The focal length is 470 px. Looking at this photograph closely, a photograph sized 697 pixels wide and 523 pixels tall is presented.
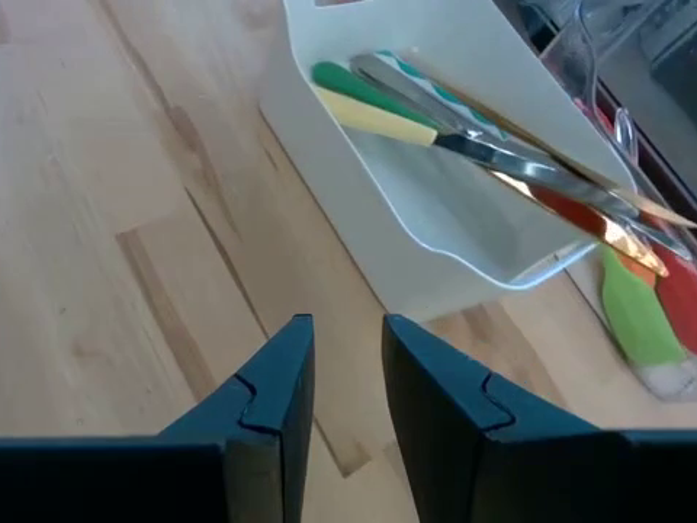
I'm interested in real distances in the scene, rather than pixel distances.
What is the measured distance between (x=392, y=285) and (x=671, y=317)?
227 millimetres

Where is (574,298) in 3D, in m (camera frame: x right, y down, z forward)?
(0.152, 0.025, 0.332)

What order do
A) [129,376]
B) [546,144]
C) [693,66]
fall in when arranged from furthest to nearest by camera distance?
[693,66], [546,144], [129,376]

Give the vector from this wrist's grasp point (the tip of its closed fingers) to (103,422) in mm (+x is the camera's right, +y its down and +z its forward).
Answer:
(-105, 50, 81)

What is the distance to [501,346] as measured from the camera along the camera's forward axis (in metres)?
0.29

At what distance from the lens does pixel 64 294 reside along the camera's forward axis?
20.4cm

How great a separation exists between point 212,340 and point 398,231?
10.3 centimetres

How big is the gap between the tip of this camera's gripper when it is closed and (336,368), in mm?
138

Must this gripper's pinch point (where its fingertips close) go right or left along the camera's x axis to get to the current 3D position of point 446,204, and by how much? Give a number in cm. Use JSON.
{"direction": "right", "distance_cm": 6.1}

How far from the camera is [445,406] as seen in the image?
0.07 m

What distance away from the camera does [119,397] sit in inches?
7.76

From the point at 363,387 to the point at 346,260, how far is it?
7.1cm

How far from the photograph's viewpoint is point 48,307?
0.20 m

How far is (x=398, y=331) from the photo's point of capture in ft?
0.32

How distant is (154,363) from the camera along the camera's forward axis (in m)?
0.21

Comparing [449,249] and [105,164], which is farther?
[449,249]

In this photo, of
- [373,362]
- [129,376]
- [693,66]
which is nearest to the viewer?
[129,376]

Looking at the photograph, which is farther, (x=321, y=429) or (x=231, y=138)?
(x=231, y=138)

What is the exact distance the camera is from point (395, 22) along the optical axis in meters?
0.32

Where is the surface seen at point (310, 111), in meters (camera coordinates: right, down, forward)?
(-0.020, -0.078, 0.245)

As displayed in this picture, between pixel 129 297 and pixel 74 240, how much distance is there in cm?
3.8

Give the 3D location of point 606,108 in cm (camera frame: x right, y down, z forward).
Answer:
(21.7, -13.0, 41.4)

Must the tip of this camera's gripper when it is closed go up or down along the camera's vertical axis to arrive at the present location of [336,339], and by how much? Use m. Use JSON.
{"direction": "down", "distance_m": 0.023}

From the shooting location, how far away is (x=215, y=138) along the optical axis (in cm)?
26.9

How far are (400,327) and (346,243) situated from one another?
6.89 inches

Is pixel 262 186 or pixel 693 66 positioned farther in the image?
pixel 693 66

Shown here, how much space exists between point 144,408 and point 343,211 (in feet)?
0.46
